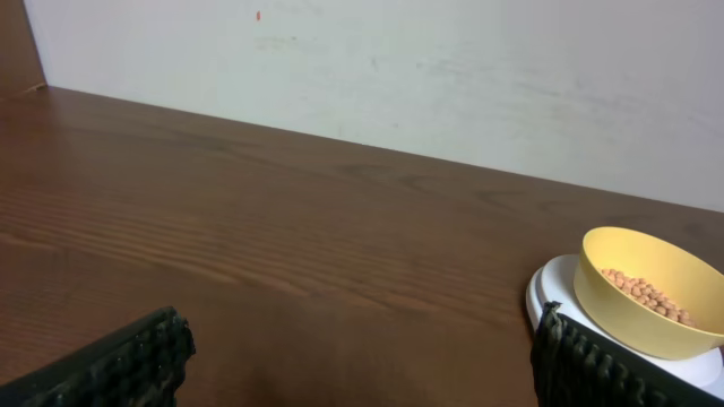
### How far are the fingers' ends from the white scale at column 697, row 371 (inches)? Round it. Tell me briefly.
Approximately 13 in.

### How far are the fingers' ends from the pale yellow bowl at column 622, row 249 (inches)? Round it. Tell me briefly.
Approximately 13 in.

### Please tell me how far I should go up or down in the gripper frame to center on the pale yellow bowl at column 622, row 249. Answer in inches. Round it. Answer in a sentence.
The gripper should go 4 in down.

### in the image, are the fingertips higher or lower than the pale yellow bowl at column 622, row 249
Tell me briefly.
In the image, the fingertips appear lower than the pale yellow bowl at column 622, row 249.

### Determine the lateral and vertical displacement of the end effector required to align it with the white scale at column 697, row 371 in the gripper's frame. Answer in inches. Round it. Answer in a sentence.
You'd move 10 in right and 6 in down.

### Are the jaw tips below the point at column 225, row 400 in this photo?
No.

